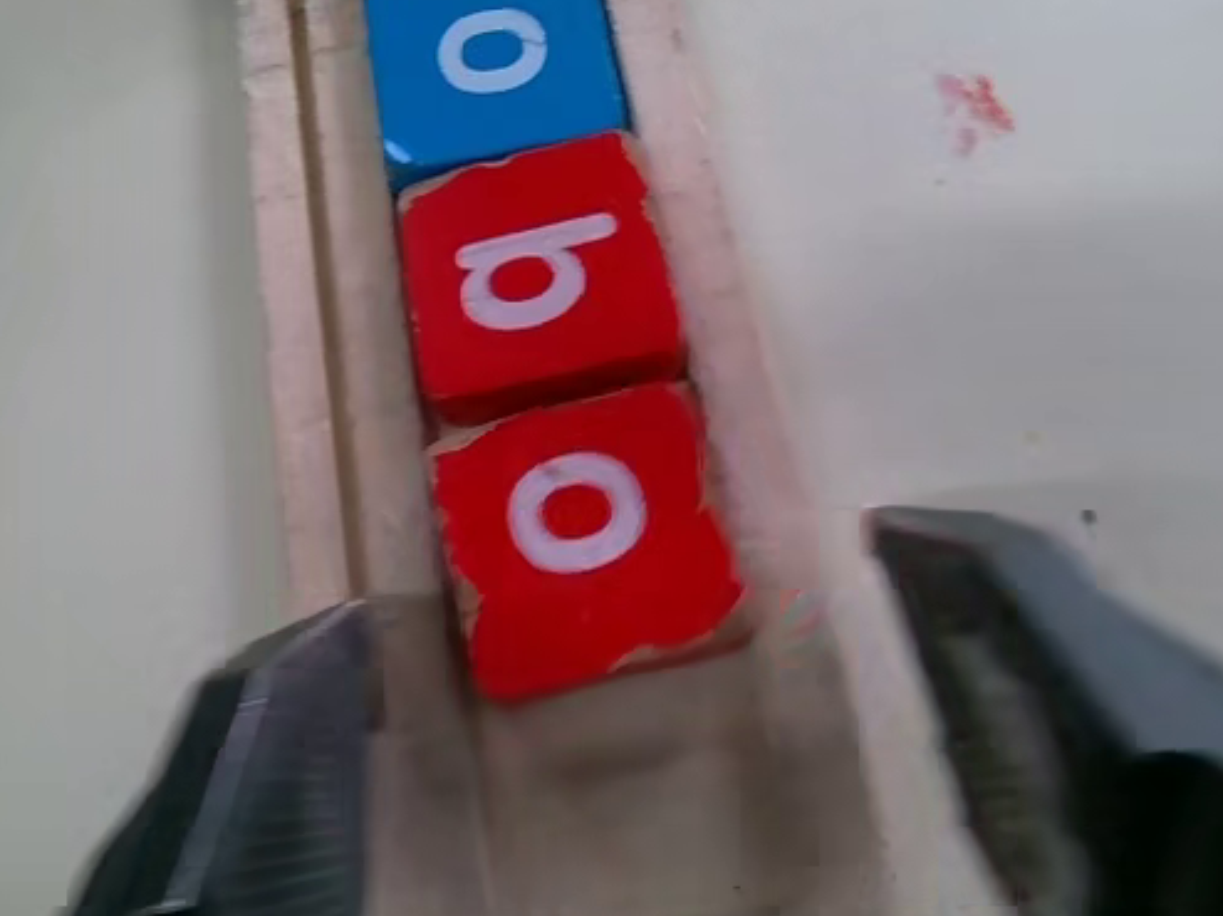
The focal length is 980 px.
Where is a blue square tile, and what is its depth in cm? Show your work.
Pixel: (496, 65)
Edge pixels: (378, 87), (610, 38)
Size in pixels = √((610 − 378)² + (87 − 38)²) = 237 px
Actual size ≈ 3.1 cm
Depth = focal length × actual size / size in pixels = 980 × 3.1 / 237 = 12.8 cm
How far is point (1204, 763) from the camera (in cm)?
6.2
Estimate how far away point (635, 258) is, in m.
0.114
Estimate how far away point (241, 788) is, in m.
0.072
